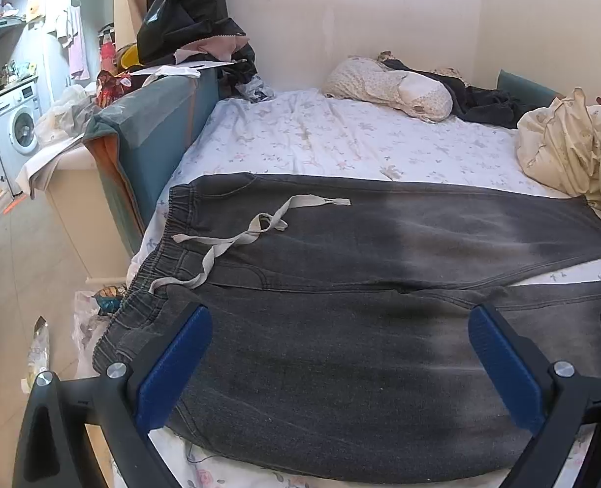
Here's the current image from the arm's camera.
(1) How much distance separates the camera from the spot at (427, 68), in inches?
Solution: About 54.2 in
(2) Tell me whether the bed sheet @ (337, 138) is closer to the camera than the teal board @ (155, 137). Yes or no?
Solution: No
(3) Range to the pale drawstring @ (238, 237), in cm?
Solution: About 43.9 cm
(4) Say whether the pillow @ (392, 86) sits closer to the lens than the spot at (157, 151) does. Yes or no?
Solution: No
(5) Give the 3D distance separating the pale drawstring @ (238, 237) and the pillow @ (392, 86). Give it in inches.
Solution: About 38.3 in
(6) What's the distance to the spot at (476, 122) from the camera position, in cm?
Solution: About 98.9 cm
